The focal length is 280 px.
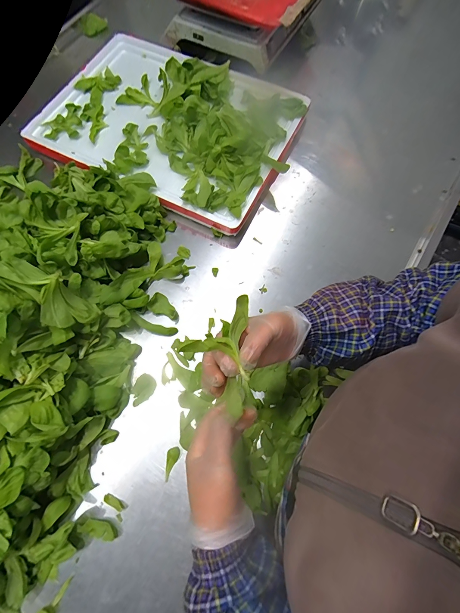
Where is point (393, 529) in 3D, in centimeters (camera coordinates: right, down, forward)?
(10.1, 13.8, 17.5)

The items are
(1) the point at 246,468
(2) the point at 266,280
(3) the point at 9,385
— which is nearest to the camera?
(3) the point at 9,385

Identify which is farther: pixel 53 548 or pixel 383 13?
pixel 383 13

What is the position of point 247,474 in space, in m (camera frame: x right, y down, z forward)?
(0.027, 0.255, 0.429)

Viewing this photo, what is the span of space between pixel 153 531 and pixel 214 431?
0.879 feet

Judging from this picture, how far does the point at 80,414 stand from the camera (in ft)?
1.45

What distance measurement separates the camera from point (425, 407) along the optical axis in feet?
0.65

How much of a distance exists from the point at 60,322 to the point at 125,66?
0.73m

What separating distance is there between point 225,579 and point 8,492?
285mm

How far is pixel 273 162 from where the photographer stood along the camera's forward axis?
1.797 ft

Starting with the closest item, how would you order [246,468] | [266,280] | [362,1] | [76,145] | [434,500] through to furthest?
1. [434,500]
2. [246,468]
3. [266,280]
4. [76,145]
5. [362,1]

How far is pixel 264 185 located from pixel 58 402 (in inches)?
20.78

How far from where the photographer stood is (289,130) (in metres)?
0.63

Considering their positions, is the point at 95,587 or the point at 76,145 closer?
the point at 95,587

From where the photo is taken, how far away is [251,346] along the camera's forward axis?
292mm

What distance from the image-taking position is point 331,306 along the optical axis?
345 millimetres

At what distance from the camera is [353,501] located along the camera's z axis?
0.654 feet

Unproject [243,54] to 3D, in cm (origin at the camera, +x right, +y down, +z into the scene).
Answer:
(3.3, -58.7, 65.8)

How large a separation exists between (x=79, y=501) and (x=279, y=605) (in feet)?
1.12

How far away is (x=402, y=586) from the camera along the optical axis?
16.2 cm

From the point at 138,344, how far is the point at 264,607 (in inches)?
15.39

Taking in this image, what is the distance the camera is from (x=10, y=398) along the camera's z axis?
36.3 cm
